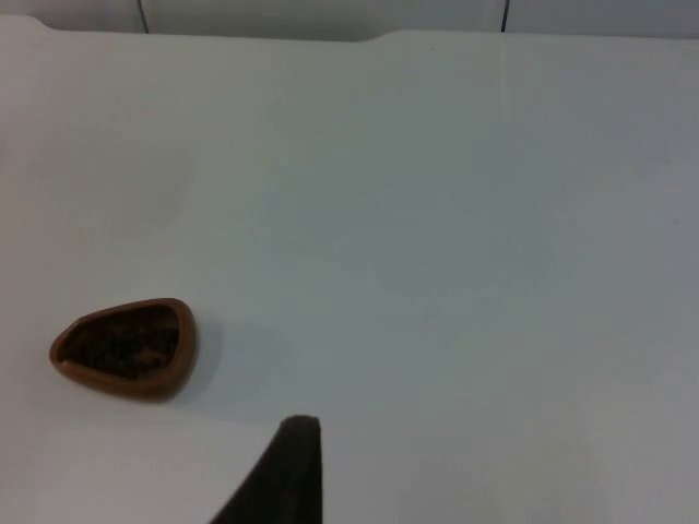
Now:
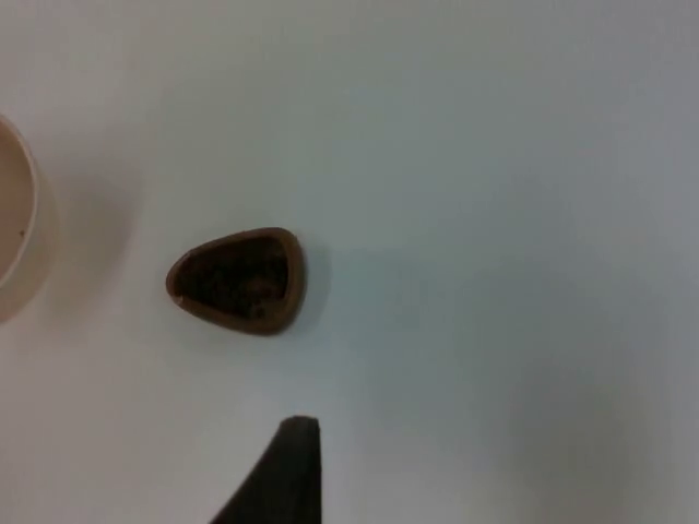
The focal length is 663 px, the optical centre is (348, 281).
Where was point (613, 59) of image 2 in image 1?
[472, 180]
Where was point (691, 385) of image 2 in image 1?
[559, 434]
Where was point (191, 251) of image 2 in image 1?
[81, 319]
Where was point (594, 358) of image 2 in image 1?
[471, 413]
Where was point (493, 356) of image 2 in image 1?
[377, 414]
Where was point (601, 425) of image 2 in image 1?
[480, 473]
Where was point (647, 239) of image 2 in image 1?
[509, 313]
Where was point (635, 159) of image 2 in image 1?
[495, 253]
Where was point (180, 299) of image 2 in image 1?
[63, 364]
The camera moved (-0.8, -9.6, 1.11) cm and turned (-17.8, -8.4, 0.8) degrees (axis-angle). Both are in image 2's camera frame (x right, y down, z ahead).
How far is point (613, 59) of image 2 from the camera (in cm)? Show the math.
Match in image 1: (472, 180)
Lens distortion: small
Corrected for the turn = (472, 180) rotated by (17.8, 8.4, -0.8) degrees = (593, -62)
Disparity in y = -62 − 59 = -121 px
Pixels from centre = -62 − 281 = -343 px
Depth = (focal length × move down − pixels from centre × move ahead) / disparity = (663 × (-9.6) − (-343) × 1.11) / (-121) = (-6364.8 − (-380.73)) / (-121) = -5984.07 / (-121) = 49.5 cm
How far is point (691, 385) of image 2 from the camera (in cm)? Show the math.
Match in image 1: (559, 434)
Lens distortion: small
Corrected for the turn = (559, 434) rotated by (17.8, 8.4, -0.8) degrees = (667, 224)
Disparity in y = 224 − 385 = -161 px
Pixels from centre = 224 − 281 = -57 px
Depth = (focal length × move down − pixels from centre × move ahead) / disparity = (663 × (-9.6) − (-57) × 1.11) / (-161) = (-6364.8 − (-63.27)) / (-161) = -6301.53 / (-161) = 39.1 cm
